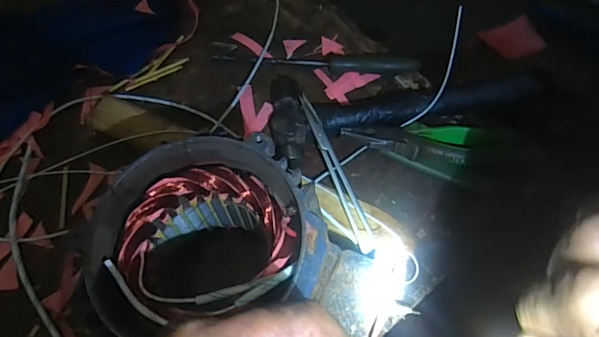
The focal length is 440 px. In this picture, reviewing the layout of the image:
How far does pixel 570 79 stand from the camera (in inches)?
43.56

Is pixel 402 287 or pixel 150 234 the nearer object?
pixel 150 234

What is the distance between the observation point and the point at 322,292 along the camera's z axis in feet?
0.971

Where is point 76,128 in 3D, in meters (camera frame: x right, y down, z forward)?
(-0.256, -0.047, 0.492)

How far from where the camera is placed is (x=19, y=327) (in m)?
0.401

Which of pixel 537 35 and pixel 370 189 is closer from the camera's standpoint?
pixel 370 189

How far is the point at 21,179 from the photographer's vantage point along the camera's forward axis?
0.458 metres

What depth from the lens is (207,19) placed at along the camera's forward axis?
22.27 inches

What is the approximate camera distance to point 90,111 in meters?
0.496

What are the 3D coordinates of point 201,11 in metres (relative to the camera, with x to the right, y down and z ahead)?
(-0.132, -0.212, 0.568)

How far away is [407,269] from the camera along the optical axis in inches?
16.54

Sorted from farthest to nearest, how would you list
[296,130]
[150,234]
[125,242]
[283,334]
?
[296,130]
[150,234]
[125,242]
[283,334]

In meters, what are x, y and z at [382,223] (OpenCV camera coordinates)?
(0.081, 0.052, 0.433)

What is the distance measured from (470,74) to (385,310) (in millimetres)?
1083

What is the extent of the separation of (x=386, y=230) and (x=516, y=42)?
114.9 cm

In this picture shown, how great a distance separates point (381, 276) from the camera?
42.0 centimetres

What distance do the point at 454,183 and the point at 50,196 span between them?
41.9cm

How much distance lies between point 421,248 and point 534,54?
106.3cm

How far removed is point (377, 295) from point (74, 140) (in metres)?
0.363

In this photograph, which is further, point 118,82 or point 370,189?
point 118,82

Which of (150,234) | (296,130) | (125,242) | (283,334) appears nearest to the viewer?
(283,334)

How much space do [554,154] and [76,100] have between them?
45.38 inches

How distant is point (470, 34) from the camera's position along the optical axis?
1.369m
